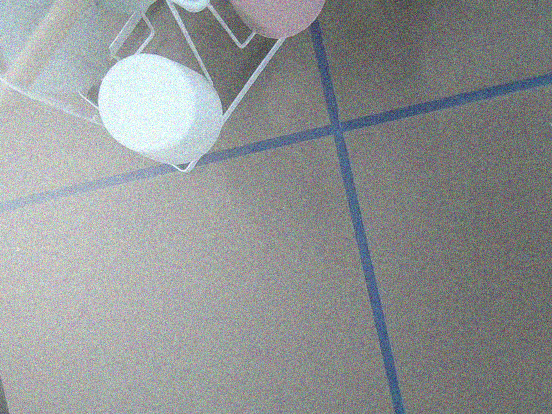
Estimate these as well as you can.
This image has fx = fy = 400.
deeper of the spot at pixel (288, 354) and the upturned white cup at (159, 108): the spot at pixel (288, 354)
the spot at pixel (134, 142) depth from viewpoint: 232 mm
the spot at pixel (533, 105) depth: 373 mm
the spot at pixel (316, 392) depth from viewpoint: 394 mm
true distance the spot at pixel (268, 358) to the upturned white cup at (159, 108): 270 mm
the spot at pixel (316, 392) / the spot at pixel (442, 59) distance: 341 mm
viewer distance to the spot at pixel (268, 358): 395 mm
